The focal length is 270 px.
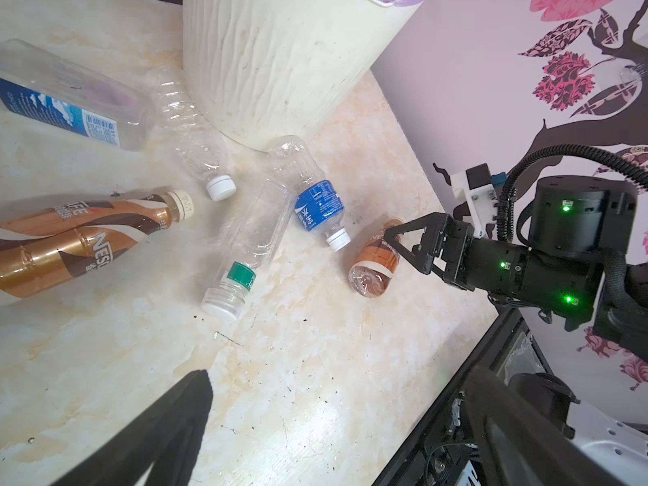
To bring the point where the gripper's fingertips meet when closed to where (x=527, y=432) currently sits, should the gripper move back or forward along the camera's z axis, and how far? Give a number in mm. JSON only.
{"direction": "back", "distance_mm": 28}

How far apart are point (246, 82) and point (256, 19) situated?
7.1 centimetres

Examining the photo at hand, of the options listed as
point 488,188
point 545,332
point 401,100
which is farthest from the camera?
point 401,100

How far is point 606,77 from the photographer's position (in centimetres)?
41.5

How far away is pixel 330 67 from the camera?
29.0 centimetres

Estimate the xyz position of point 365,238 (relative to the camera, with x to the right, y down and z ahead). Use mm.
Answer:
(74, -9, 470)

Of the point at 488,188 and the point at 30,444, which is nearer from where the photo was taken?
the point at 30,444

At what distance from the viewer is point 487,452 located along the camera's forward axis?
0.290ft

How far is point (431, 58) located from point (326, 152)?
0.37 meters

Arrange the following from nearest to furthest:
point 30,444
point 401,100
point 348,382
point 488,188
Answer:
point 30,444 → point 488,188 → point 348,382 → point 401,100

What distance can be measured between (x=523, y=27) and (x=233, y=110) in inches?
21.53

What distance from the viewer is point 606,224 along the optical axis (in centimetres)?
20.8

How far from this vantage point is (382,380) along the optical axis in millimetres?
394

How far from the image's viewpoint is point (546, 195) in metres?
0.23

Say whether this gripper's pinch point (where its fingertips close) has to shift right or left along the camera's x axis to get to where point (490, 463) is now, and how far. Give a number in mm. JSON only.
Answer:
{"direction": "right", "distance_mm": 49}

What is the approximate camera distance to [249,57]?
0.28 m

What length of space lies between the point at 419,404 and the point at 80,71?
568 mm

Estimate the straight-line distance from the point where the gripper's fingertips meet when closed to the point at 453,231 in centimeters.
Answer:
25.5

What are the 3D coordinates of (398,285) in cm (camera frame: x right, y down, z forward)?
(13.2, 6.9, 47.1)

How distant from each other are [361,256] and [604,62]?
19.57 inches

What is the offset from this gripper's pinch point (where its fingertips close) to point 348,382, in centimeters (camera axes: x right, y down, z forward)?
(3.0, 12.6, 27.1)

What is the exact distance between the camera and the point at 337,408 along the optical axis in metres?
0.35

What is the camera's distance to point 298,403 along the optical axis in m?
0.33

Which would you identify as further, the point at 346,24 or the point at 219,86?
the point at 219,86

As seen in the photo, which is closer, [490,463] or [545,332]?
[490,463]

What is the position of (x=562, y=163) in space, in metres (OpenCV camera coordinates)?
(0.451, -0.140, 0.489)

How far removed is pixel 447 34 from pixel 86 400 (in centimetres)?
80.3
